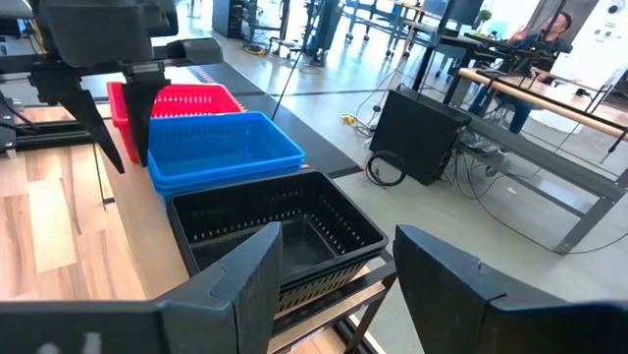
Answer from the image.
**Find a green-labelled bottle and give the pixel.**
The camera can't see the green-labelled bottle from here.

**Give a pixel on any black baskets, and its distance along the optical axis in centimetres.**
(312, 241), 33 centimeters

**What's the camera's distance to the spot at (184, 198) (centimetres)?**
I'd say 26 centimeters.

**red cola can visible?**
nope

